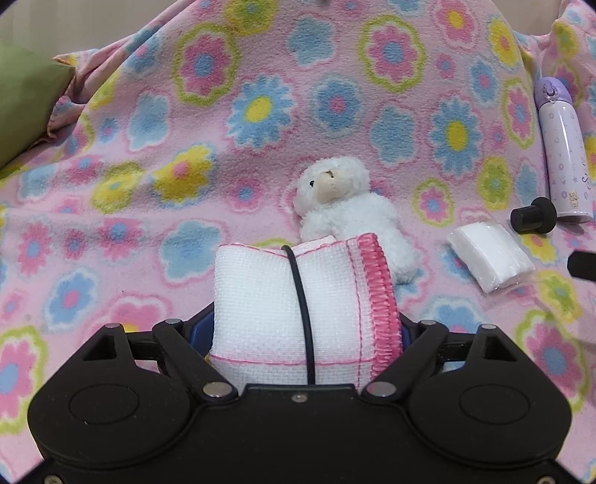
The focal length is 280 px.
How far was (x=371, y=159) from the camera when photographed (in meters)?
0.231

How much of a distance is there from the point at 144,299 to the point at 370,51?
0.889 ft

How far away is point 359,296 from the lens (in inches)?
4.02

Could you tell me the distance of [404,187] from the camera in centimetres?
23.6

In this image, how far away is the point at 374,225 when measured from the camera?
0.180 meters

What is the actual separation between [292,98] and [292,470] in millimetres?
245

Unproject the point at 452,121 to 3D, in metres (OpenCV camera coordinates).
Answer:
(0.146, -0.117, 0.221)

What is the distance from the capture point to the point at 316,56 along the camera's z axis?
21.0cm

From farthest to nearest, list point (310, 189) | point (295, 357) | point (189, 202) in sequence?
point (189, 202)
point (310, 189)
point (295, 357)

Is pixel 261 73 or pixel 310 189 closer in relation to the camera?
pixel 310 189

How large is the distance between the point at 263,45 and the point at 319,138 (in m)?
0.106

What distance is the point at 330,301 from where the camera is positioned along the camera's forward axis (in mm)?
103

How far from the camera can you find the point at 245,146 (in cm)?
21.6

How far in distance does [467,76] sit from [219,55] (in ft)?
0.798

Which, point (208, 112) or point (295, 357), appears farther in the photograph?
point (208, 112)

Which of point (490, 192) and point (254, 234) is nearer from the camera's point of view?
point (254, 234)

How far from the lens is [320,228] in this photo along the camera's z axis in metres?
0.187

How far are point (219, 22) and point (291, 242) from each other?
0.214m

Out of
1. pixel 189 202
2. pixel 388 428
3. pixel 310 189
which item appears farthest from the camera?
pixel 189 202

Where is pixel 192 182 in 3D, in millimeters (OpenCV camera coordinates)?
(-90, -50, 214)

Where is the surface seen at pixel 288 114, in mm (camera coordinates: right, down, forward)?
(-10, -109, 218)

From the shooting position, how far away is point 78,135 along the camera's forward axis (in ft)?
0.736

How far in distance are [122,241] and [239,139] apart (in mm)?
126
